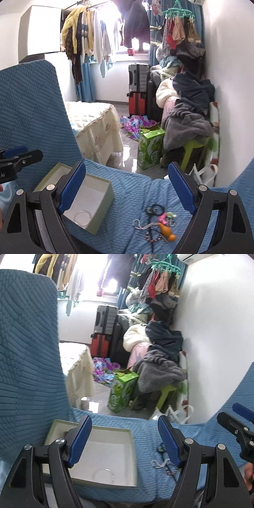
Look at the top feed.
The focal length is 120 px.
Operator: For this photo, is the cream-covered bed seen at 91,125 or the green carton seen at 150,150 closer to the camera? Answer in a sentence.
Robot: That would be the cream-covered bed.
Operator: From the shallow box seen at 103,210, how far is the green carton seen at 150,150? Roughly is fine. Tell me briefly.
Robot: Looks like 27 inches.
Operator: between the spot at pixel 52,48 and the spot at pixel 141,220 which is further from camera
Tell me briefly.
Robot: Farther: the spot at pixel 52,48
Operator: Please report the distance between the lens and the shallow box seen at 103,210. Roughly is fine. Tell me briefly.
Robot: Around 12 inches.
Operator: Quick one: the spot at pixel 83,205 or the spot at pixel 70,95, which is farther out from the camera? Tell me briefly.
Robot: The spot at pixel 70,95, I'd say.
